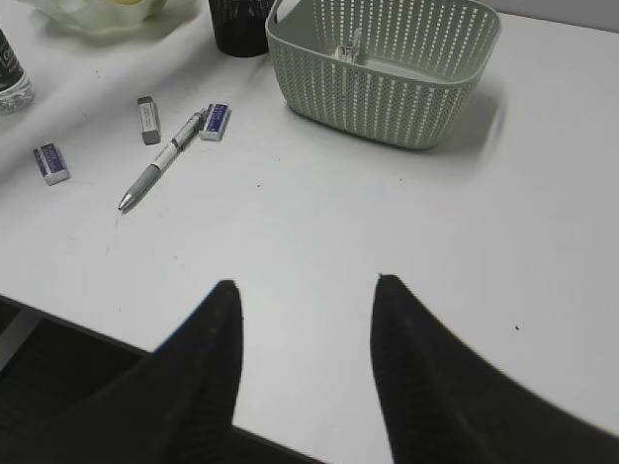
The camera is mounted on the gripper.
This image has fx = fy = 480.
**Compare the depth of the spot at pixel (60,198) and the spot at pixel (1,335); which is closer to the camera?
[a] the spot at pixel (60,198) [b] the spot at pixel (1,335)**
[a]

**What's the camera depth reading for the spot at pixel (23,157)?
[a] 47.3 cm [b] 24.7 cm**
[a]

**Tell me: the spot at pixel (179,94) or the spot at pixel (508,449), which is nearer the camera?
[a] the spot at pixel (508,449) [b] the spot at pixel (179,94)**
[a]

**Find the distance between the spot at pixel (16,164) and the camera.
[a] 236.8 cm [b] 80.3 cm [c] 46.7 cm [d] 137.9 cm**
[c]

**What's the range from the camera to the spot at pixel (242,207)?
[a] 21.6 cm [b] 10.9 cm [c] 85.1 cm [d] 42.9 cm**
[d]

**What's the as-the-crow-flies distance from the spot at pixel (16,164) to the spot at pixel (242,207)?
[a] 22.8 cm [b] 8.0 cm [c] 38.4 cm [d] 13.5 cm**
[a]

